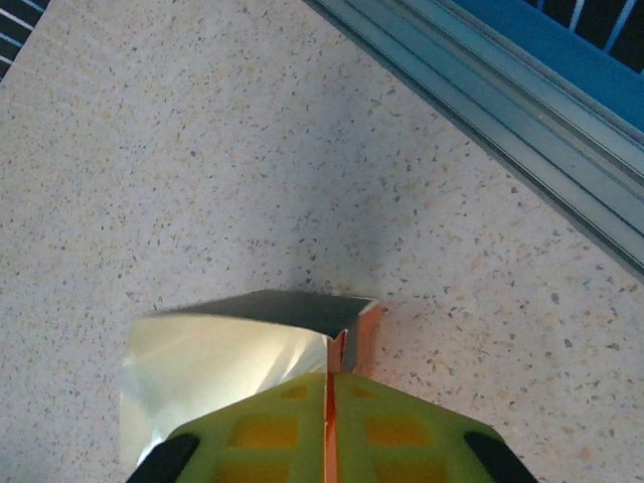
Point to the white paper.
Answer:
(222, 373)

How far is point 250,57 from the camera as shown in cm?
24.1

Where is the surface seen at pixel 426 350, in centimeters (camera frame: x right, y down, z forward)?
(4.8, 4.9, 18.3)

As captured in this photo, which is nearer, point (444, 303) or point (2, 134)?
point (444, 303)

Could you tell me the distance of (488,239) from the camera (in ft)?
0.581

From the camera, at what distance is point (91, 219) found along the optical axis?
0.939ft

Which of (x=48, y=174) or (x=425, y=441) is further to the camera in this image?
(x=48, y=174)

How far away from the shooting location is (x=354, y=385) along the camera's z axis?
81mm

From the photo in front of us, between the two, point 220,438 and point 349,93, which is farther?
point 349,93

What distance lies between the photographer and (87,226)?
0.288 metres

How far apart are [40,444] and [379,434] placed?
1.069 ft

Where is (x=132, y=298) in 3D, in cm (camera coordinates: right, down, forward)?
(-12.8, 3.5, 26.2)

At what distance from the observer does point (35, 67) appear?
13.11 inches

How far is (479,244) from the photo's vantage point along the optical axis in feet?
0.585

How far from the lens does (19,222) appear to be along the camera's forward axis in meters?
0.322

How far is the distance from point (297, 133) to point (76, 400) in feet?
0.789

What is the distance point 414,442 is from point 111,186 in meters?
0.283

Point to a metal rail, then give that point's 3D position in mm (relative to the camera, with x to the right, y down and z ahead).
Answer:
(503, 132), at (83, -52, 181)

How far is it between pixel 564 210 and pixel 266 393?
153 millimetres
